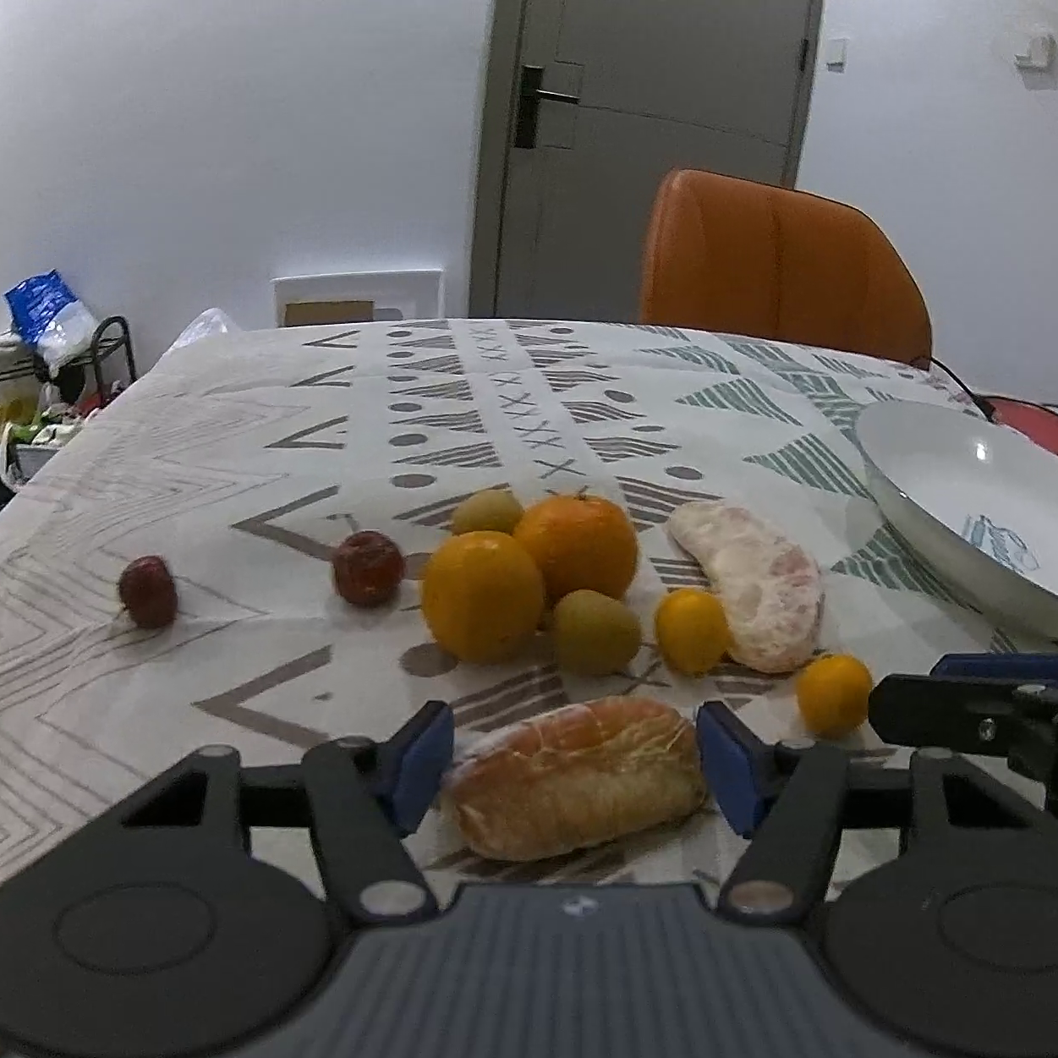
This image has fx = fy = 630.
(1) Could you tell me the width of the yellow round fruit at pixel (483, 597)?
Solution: Looks like 3.6 cm.
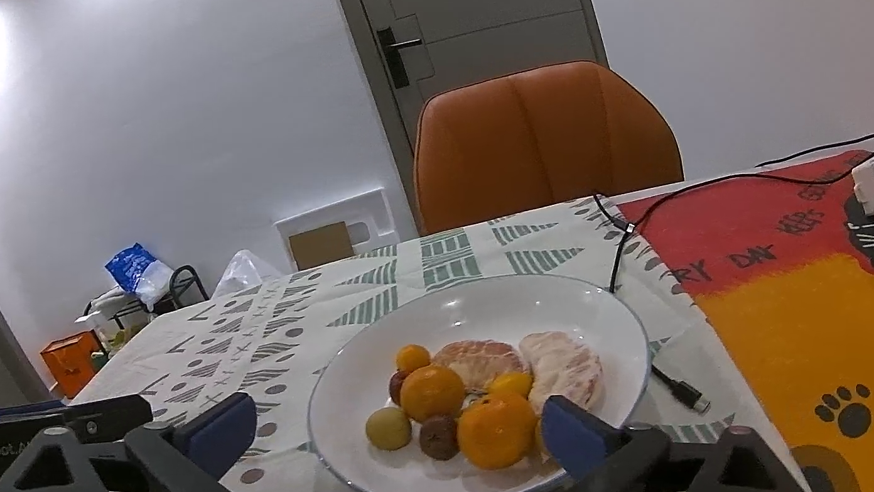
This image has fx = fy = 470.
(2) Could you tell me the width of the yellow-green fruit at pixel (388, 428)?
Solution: Looks like 2.7 cm.
